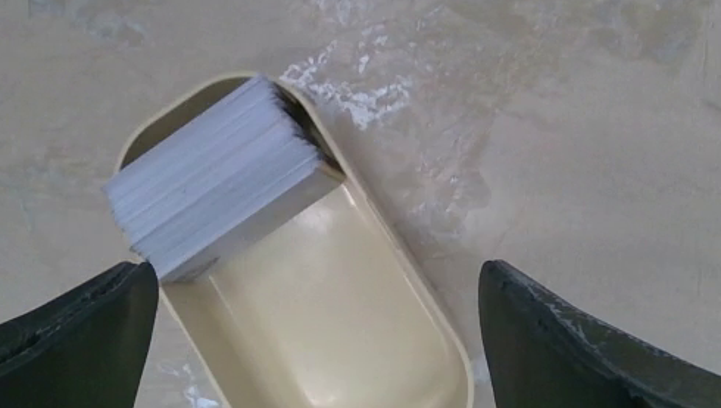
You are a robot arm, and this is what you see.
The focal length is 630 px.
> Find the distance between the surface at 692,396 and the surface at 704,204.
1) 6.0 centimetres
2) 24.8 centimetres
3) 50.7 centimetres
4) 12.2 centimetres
2)
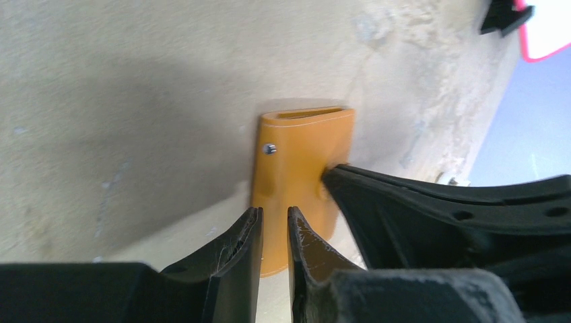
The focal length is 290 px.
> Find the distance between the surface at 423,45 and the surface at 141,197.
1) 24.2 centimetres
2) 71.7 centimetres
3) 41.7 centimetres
1)
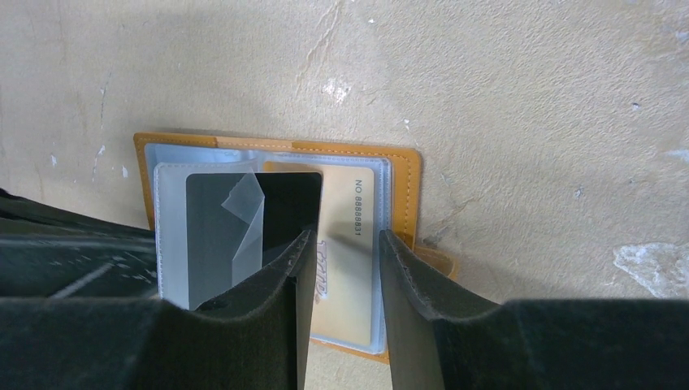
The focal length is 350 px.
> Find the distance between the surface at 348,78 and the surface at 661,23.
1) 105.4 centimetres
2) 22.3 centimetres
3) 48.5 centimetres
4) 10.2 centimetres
4)
